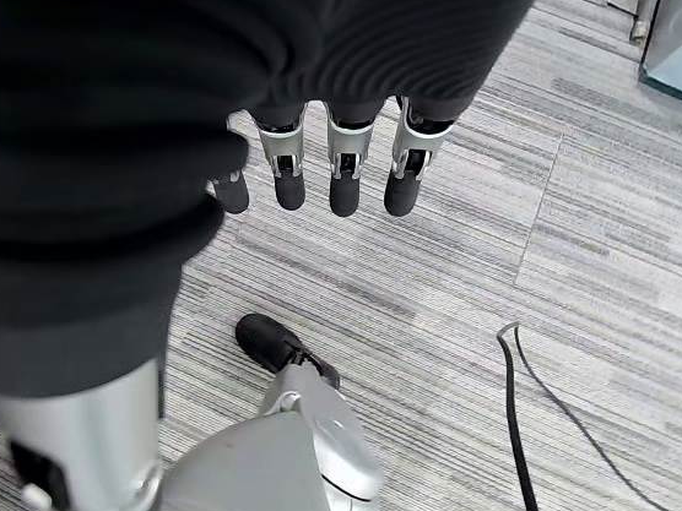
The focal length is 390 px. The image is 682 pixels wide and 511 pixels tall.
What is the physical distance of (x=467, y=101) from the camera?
0.348ft

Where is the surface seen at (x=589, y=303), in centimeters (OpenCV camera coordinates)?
(40.5, 7.9, 66.3)

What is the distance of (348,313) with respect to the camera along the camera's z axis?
63.3 centimetres

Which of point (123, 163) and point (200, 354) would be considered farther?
point (200, 354)

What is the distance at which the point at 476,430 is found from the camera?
0.61m

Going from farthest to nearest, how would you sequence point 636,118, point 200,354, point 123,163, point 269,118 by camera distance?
1. point 636,118
2. point 200,354
3. point 269,118
4. point 123,163

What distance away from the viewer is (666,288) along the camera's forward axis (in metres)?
0.68

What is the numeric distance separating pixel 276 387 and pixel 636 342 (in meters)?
0.63

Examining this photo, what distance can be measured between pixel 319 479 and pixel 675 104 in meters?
0.93

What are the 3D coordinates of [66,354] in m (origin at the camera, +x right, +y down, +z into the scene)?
(-0.038, 0.014, 0.050)

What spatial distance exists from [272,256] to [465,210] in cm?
34.2

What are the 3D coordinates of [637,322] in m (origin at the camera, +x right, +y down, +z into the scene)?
(0.480, 0.110, 0.660)

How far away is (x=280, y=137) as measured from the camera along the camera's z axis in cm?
14.0

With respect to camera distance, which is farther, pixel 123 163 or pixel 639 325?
pixel 639 325

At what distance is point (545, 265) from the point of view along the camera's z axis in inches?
26.50

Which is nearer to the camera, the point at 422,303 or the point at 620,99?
the point at 422,303

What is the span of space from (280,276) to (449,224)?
303 millimetres

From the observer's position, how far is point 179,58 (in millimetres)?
47

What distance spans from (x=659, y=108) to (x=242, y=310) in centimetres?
83.9

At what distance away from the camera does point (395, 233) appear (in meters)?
0.67

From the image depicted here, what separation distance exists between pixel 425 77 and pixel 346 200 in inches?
4.29

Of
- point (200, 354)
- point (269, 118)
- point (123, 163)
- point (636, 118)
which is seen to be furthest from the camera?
point (636, 118)

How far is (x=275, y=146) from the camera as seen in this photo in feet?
0.48
